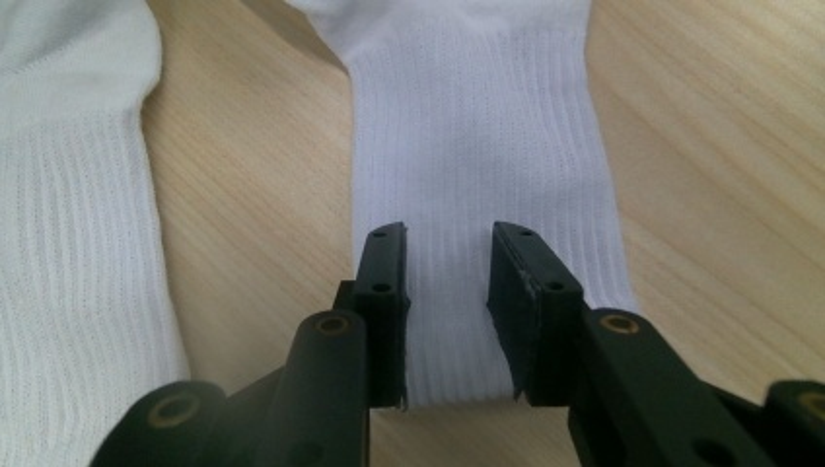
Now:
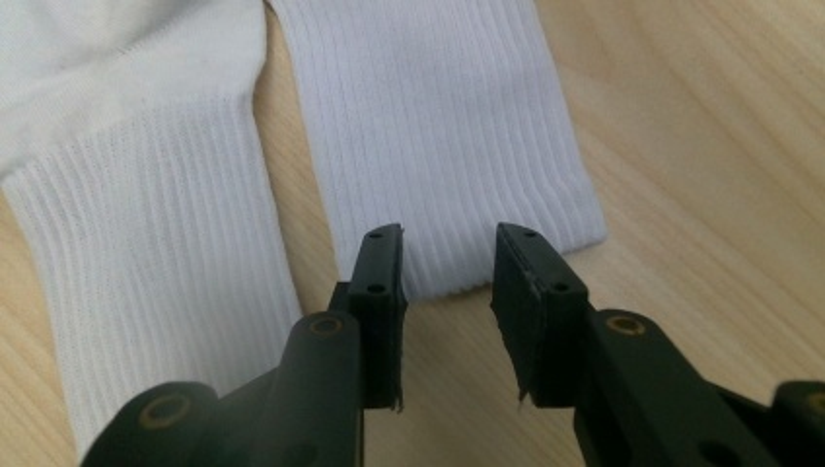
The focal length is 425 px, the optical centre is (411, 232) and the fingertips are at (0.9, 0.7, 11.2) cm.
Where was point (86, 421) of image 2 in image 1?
out of view
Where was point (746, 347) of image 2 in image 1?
[724, 369]
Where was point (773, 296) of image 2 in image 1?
[745, 313]
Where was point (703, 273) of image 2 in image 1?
[671, 293]
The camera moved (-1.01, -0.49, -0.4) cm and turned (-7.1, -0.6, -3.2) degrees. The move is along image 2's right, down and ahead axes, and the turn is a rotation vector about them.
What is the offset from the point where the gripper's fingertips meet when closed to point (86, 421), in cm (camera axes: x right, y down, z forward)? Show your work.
In image 1: out of view, so can't triangulate
Depth ~ 12.3 cm
Right of the camera = (x - centre x) * depth / focal length = (86 - 411) * 12.3 / 425 = -9.4 cm
Down from the camera = (y - centre y) * depth / focal length = (421 - 232) * 12.3 / 425 = 5.5 cm
From the fingertips = (right, down, depth) - fingertips = (-9.4, 5.5, 12.3) - (0.9, 0.7, 11.2) = (-10.3, 4.8, 1.1) cm
Between the fingers? no
